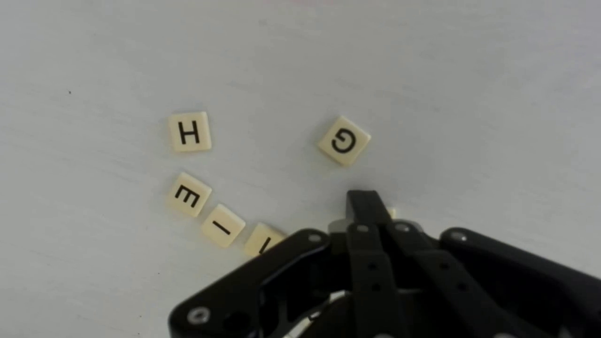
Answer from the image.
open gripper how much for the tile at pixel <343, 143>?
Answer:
approximately 0.7 inches
